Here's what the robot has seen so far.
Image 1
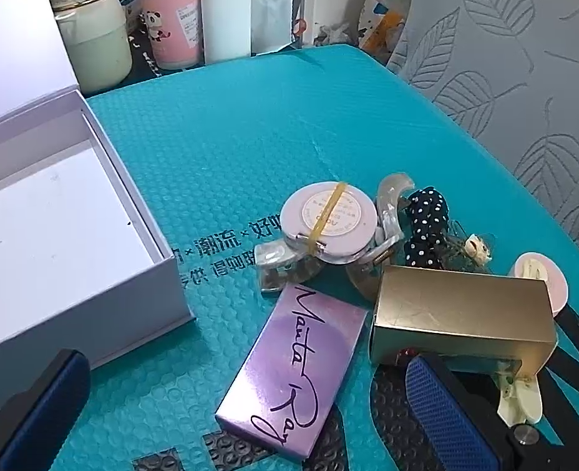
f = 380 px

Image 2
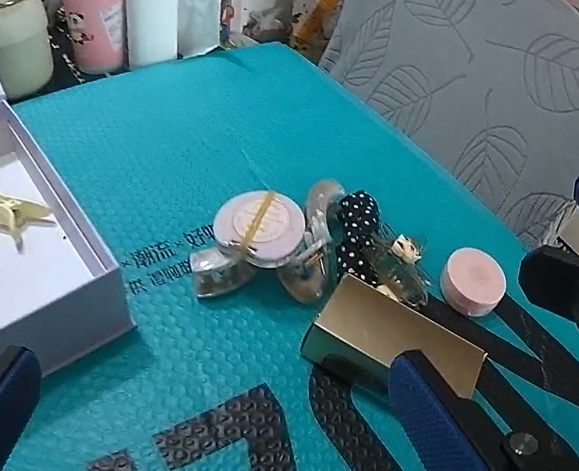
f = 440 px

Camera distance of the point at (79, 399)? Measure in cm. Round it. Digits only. 21
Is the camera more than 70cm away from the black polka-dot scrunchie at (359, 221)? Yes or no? no
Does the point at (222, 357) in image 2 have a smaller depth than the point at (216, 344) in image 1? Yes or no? no
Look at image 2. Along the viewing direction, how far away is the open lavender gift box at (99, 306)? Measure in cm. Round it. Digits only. 21
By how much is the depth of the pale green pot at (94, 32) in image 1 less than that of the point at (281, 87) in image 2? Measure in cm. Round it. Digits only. 12
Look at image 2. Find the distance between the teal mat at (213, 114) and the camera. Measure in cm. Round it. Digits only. 41
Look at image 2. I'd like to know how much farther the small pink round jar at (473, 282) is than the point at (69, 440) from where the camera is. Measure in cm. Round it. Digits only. 10
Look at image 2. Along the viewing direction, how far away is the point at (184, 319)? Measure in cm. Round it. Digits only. 26
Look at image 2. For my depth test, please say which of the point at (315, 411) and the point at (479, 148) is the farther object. point at (479, 148)
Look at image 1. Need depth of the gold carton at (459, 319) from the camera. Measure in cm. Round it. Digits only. 18
